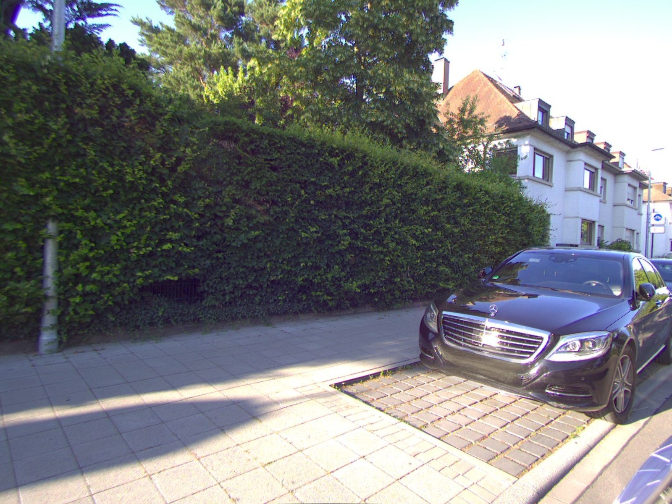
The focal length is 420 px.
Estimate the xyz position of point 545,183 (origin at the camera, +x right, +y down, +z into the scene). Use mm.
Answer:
(10509, -3294, 21032)

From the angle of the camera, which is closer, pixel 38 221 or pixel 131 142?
pixel 38 221

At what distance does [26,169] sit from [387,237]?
5.59m

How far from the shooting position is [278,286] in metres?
6.56

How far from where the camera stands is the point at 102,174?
468cm

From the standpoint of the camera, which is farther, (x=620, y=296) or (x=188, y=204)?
(x=188, y=204)

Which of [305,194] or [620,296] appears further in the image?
[305,194]

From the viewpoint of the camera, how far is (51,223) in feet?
14.6

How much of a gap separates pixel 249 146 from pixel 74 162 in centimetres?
220

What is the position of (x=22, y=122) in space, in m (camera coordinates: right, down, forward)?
(-3.16, -1.25, 4.15)

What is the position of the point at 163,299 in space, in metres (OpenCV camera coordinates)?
(-2.28, 0.60, 5.48)

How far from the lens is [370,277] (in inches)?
309

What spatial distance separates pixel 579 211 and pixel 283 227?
70.5ft

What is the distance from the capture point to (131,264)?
5.01m

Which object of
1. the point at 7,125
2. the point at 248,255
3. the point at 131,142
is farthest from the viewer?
the point at 248,255

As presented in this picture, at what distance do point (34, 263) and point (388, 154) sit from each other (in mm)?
5484

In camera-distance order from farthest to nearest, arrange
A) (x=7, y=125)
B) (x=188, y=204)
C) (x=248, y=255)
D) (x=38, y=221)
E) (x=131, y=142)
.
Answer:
(x=248, y=255) → (x=188, y=204) → (x=131, y=142) → (x=38, y=221) → (x=7, y=125)

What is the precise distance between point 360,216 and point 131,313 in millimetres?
3889

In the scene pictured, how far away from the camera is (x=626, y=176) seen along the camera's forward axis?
28831 millimetres

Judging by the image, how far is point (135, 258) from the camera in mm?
4996

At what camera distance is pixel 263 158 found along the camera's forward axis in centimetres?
603

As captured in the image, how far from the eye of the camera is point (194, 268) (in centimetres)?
549

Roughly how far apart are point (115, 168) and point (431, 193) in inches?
236
